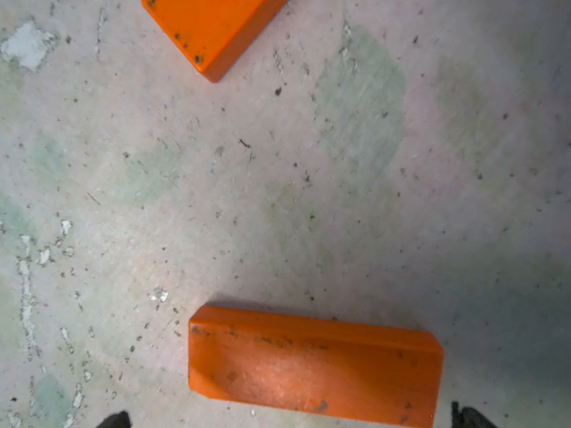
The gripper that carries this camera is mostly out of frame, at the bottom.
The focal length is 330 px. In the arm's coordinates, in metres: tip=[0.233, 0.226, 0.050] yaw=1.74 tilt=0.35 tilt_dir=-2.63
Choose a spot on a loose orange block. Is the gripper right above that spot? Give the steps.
Loose orange block: at (317, 369)
Where the gripper would land: (292, 381)
Gap right in the picture ≈ 0.009 m
Gap up in the picture ≈ 0.005 m
Picture right, in the arm's axes = (cos(yaw), sin(yaw)) = (cos(1.74), sin(1.74)) = (-0.168, 0.986)
Picture up, in the arm's axes = (-sin(yaw), cos(yaw)) = (-0.986, -0.168)
Move = gap right × picture right + gap up × picture up = 0.009 × (-0.168, 0.986) + 0.005 × (-0.986, -0.168) = (-0.006, 0.008) m
Goal = tip + move = (0.233, 0.226) + (-0.006, 0.008) = (0.227, 0.234) m
Distance to move = √((-0.006)² + 0.008²) = 0.010 m
Lined up (within 0.02 m)? 0.010 < 0.02, so yes
